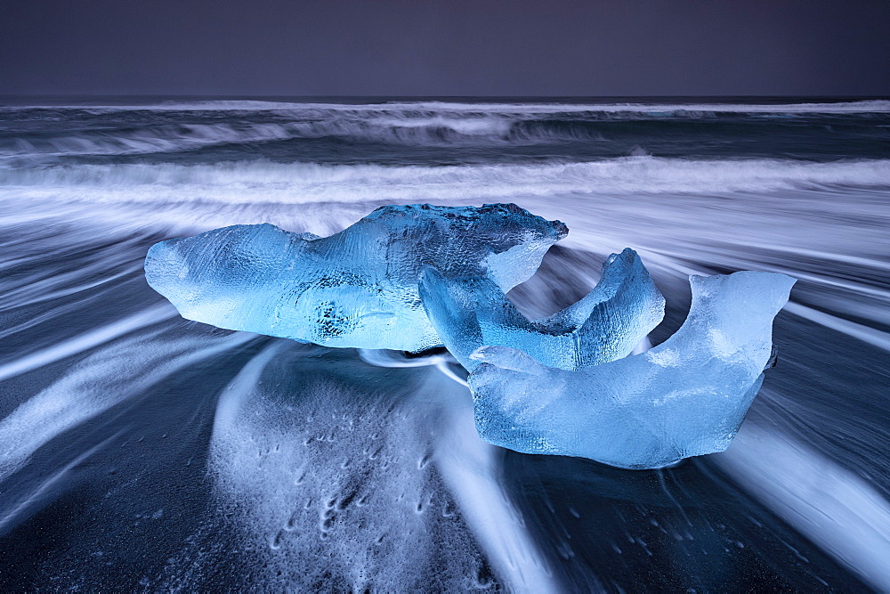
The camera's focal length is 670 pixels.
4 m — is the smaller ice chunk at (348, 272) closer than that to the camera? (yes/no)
Yes.
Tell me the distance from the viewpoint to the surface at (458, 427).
1.59 m.
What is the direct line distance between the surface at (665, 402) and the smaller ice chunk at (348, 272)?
0.86 m.
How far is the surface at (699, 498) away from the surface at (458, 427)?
0.55 m.
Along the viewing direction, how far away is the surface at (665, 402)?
1.35 m.
